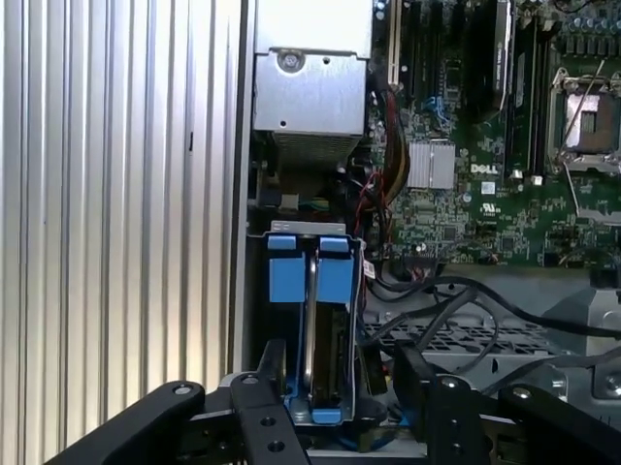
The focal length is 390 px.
The 3D distance between the disk at (x=310, y=330) and the surface at (x=427, y=194) comes to 197 millimeters.
Comparing how far the surface at (x=314, y=231) and the surface at (x=427, y=194) are from the camera, the farther is the surface at (x=427, y=194).
A straight line from the surface at (x=150, y=321) to the surface at (x=129, y=160) would be 161 millimeters long.
From the look of it, the disk at (x=310, y=330) is 241 millimeters from the camera.
The camera sees the surface at (x=150, y=321) at a depth of 380 millimeters.
The surface at (x=454, y=175) lies at roughly 369 millimeters from the camera.
